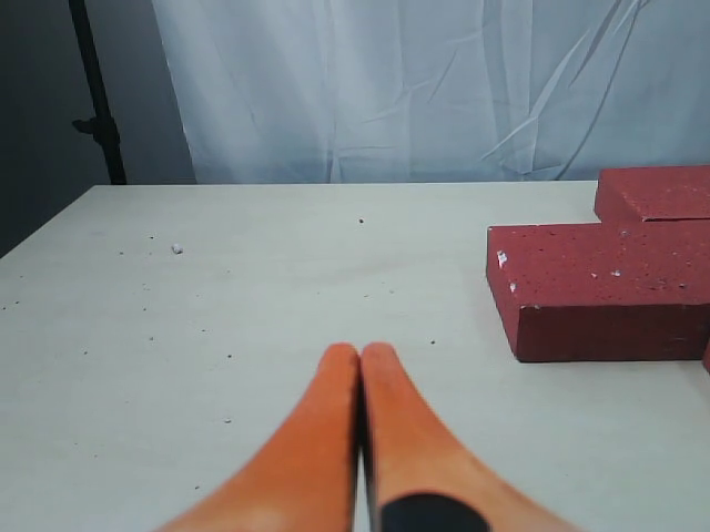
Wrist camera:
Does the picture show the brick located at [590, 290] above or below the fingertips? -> above
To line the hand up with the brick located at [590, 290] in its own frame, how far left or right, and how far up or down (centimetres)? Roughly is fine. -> 16 cm right / 10 cm down
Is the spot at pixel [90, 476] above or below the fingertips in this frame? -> below
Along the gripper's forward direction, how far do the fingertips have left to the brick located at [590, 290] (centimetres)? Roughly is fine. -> around 25 cm
